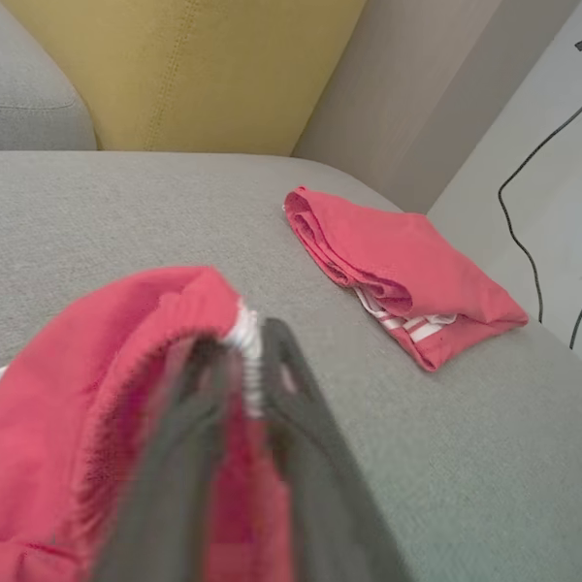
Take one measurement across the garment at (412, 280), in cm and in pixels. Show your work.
Real span ≈ 18.2 cm
Edges: (321, 192), (477, 342)
Span in the image = √((477 − 321)² + (342 − 192)²) = 216 px
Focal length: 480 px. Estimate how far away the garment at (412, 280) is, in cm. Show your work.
Depth = focal length × real span / span in the image = 480 × 18.2 / 216 = 40.4 cm
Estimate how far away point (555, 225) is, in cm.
80.2
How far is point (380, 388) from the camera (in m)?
0.304
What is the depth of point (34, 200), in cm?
32.0
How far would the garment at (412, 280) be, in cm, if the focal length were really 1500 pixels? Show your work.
Depth = focal length × real span / span in the image = 1500 × 18.2 / 216 = 126.4 cm
